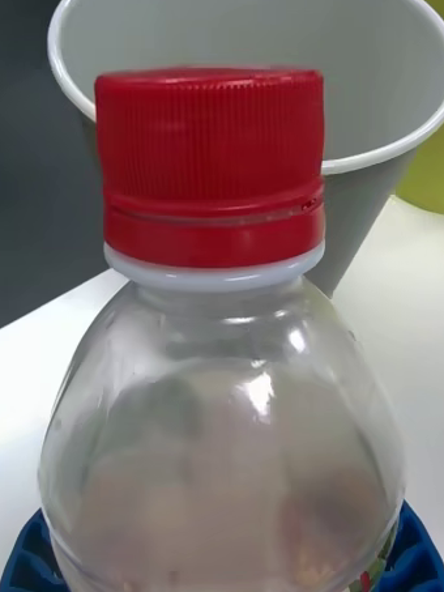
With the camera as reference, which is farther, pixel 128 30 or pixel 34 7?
pixel 34 7

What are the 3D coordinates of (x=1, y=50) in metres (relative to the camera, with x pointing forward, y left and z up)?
(1.951, 0.819, 0.912)

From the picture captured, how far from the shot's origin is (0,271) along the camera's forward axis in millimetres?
1380

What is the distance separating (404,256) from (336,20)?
0.232 meters

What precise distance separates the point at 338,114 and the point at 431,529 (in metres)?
0.299

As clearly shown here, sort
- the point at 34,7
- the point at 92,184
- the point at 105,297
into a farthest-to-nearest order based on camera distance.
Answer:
1. the point at 34,7
2. the point at 92,184
3. the point at 105,297

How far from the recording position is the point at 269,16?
1.160 feet

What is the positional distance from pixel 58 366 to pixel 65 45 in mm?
241

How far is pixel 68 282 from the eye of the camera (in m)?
1.379

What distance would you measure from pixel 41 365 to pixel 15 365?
0.067ft

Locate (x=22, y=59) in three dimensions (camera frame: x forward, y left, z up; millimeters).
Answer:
(1931, 734, 870)

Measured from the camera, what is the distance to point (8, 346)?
421mm

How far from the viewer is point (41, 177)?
1.593 meters

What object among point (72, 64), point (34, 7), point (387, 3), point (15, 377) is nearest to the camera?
point (72, 64)

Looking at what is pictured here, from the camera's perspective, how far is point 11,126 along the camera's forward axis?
1714 mm

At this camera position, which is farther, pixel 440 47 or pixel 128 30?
pixel 128 30

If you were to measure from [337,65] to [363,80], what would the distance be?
2.3 cm

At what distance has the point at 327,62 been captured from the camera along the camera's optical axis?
35.8 cm

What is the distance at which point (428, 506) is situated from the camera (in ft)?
1.169

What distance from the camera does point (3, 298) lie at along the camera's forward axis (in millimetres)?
1333

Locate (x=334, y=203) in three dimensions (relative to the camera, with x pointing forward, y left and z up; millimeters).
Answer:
(243, -53, 43)

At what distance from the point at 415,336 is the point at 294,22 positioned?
26.4 centimetres
